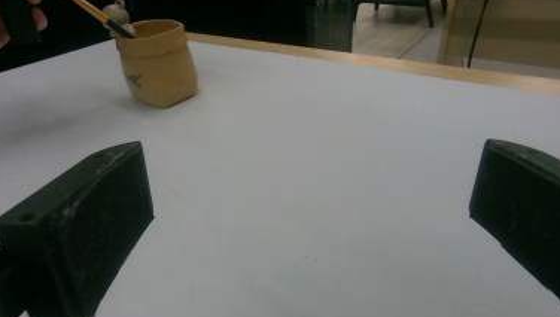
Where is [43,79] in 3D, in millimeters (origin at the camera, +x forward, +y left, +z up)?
(482, 348, 116)

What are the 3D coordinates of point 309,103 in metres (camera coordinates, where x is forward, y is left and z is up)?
(0.345, -0.031, 0.059)

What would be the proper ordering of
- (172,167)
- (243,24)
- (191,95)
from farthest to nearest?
(243,24) → (191,95) → (172,167)

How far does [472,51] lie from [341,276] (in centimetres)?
148.0

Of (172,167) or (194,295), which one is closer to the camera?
(194,295)

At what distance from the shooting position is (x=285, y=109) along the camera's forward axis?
339 mm

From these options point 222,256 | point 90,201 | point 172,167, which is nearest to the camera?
point 90,201

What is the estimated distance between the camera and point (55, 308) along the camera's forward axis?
60 millimetres

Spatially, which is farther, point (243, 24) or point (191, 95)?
point (243, 24)

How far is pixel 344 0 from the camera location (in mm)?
1911

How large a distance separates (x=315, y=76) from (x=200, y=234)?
0.879 ft

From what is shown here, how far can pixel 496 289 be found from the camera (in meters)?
0.156

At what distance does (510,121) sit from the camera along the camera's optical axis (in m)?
0.279

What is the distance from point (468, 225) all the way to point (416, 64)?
0.339 m

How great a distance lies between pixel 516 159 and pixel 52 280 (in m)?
0.100

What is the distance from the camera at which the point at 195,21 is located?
4.591 ft

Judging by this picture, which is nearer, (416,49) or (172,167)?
(172,167)

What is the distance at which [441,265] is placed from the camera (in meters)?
0.170

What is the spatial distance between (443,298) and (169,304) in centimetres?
13.9

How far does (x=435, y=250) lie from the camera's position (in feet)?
0.585

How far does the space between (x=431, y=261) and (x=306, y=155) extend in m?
0.126

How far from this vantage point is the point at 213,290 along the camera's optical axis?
17.3cm

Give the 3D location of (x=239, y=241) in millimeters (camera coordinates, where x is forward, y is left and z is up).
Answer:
(199, 25, -51)
